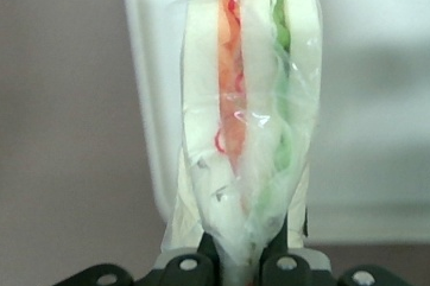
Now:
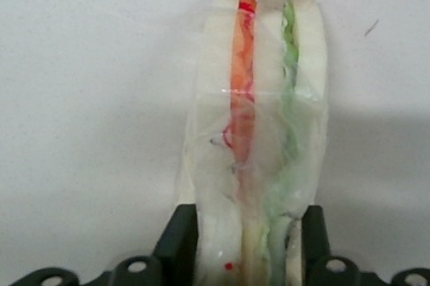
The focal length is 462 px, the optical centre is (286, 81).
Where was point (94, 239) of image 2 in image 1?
[390, 74]
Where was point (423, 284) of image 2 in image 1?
on the gripper
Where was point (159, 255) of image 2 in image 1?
on the gripper
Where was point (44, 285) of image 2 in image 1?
on the gripper
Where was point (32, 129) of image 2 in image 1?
out of view
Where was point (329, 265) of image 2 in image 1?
on the gripper
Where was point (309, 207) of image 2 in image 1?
on the gripper
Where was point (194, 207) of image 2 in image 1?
on the gripper
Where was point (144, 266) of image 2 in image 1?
on the gripper
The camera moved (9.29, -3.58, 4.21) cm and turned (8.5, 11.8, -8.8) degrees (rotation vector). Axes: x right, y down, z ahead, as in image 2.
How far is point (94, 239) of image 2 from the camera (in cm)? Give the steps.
Same point in image 1: (390, 74)
Lens distortion: small
Without the rotation = (390, 74) rotated by (-8.5, -11.8, 8.8) degrees = (289, 151)
Shift in x = 289 - 94 = 195 px
Pixels from centre = 289 - 286 = 3 px
Depth = (focal length × move right - pixels from centre × move ahead) / shift = (462 × 9.29 - 3 × 4.21) / 195 = (4291.98 - 12.63) / 195 = 4279.35 / 195 = 21.9 cm
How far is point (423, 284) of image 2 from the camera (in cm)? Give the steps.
Same point in image 1: it moves with the camera, so can't triangulate
Depth ≈ 10.6 cm
